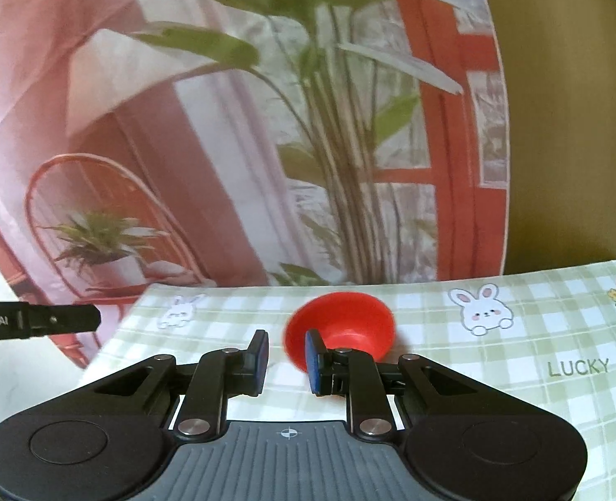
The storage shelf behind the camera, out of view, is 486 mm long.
Pick the farther one: the spot at pixel [462, 56] or the spot at pixel [465, 200].
Answer: The spot at pixel [465, 200].
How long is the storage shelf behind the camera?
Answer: 486 mm
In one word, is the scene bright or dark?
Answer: Bright
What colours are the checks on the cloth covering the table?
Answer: The checks are pale green and white.
Kindly provide the distance between the bowl at [341, 322] and the spot at pixel [219, 357].
Answer: 294mm.
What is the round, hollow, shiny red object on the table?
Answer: A bowl
